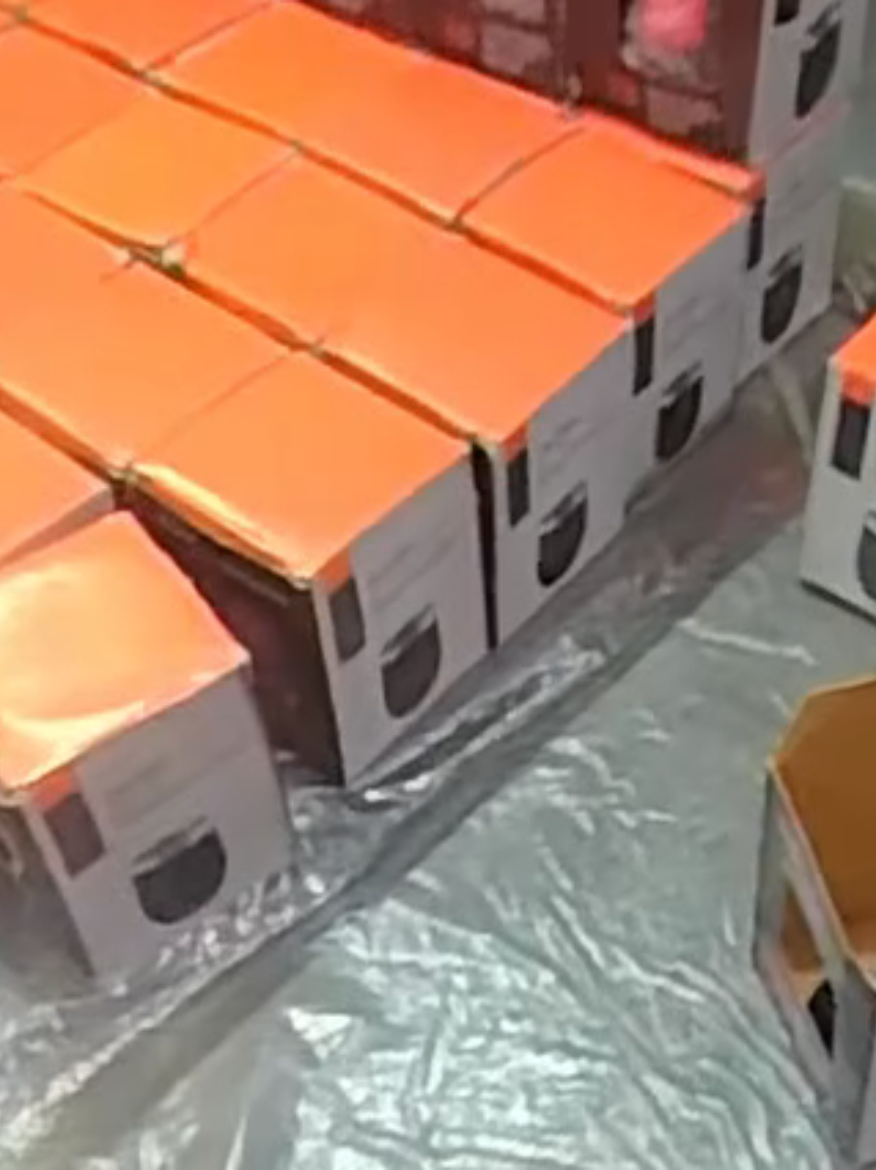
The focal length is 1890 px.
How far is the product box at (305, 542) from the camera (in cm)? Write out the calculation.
Edges: (242, 383), (437, 702)
Actual size ~ 14.5 cm
Size in the image = sqrt((437 - 242)**2 + (702 - 383)**2) = 374 px
Depth = focal length * actual size / size in the image = 1890 * 14.5 / 374 = 73.3 cm
